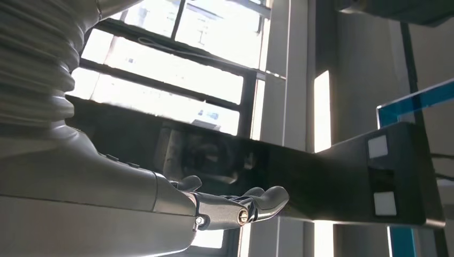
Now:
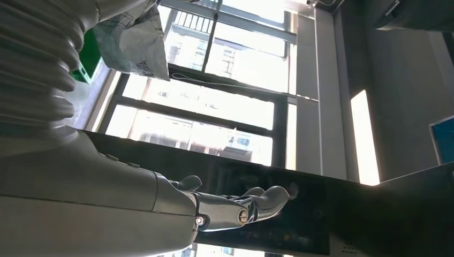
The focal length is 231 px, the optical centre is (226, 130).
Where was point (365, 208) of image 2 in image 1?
[303, 171]
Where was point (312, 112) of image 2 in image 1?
[280, 90]
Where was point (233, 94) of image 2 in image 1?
[204, 65]
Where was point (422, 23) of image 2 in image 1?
[379, 10]
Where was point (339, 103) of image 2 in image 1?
[305, 82]
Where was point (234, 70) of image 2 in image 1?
[207, 41]
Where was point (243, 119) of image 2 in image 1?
[212, 92]
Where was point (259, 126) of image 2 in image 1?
[228, 100]
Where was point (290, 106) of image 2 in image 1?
[259, 82]
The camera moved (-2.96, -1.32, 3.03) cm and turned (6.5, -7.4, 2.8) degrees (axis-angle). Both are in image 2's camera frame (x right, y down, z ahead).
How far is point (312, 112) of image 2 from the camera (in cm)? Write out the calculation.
Same point in image 1: (280, 90)
Lens distortion: small
Without the rotation = (280, 90) rotated by (-6.5, 7.4, -2.8) degrees = (310, 112)
Disparity in x = 310 - 312 = -2 px, too small to triangulate
Depth by eye ≈ 338.1 cm
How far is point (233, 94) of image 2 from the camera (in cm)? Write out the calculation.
Same point in image 1: (204, 65)
Lens distortion: small
Without the rotation = (204, 65) rotated by (-6.5, 7.4, -2.8) degrees = (232, 93)
Disparity in x = 232 - 233 = -1 px, too small to triangulate
Depth by eye ≈ 334.2 cm
